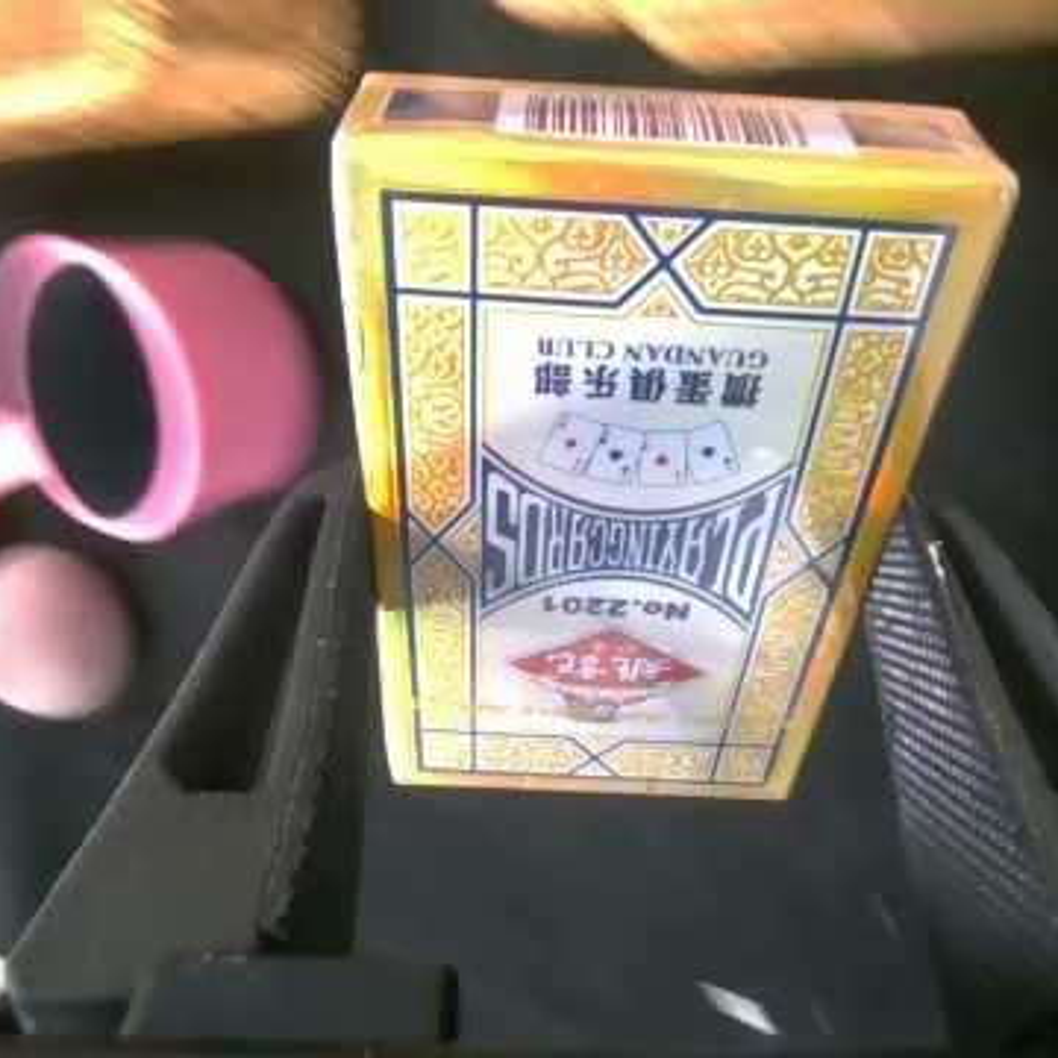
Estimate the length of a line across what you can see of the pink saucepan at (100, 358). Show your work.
Real span ≈ 8.9 cm
Edge pixels: (91, 528), (107, 243)
Span in the image = √((107 − 91)² + (528 − 243)²) = 285 px
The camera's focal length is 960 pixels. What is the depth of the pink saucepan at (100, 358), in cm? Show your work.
Distance = focal length × real span / span in the image = 960 × 8.9 / 285 = 30.0 cm
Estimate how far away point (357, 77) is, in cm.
26.6
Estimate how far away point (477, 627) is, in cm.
13.4
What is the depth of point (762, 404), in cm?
10.8
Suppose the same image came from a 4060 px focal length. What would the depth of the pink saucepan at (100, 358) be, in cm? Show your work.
Distance = focal length × real span / span in the image = 4060 × 8.9 / 285 = 126.8 cm
